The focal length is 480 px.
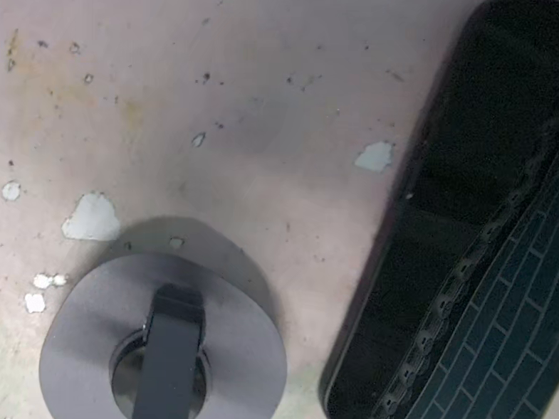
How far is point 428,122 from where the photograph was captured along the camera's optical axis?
0.600 ft

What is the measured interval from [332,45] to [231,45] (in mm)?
33

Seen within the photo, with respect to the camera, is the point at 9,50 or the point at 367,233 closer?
the point at 9,50

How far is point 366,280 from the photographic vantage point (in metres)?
0.192

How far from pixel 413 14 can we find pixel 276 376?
12.3 centimetres

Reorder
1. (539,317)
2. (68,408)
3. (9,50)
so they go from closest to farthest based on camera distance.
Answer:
(9,50)
(68,408)
(539,317)

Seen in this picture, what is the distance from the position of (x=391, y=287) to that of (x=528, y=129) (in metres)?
0.064

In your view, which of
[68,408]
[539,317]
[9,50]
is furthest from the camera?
[539,317]

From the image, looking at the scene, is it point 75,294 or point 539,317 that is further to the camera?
point 539,317

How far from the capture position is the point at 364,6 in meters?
0.173

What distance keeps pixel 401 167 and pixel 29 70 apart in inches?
5.25

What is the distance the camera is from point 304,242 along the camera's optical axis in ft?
0.603

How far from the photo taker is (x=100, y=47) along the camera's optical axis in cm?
15.5

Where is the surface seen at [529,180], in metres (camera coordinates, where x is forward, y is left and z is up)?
(0.189, -0.076, 0.010)

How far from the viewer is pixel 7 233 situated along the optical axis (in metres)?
0.159

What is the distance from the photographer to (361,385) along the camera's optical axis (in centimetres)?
19.2

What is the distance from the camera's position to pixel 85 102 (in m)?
0.157

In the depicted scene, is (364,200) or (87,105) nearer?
(87,105)

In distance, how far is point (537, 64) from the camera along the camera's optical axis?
180mm

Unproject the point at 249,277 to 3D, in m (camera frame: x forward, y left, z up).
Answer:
(0.182, 0.012, -0.023)

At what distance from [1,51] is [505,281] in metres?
0.188

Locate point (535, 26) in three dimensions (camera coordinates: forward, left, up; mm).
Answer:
(177, -74, 53)

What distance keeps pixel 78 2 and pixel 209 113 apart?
0.057 m
